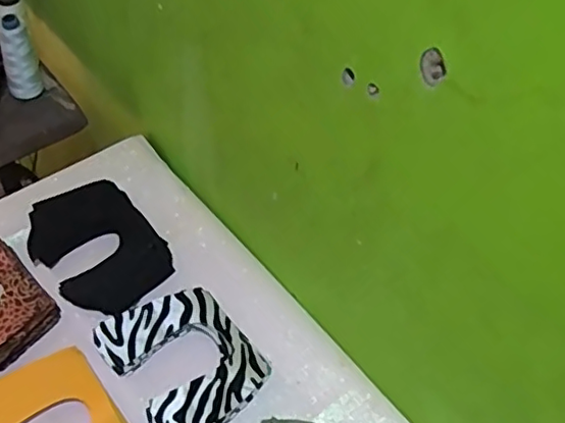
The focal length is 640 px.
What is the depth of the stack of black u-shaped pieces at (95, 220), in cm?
71.1
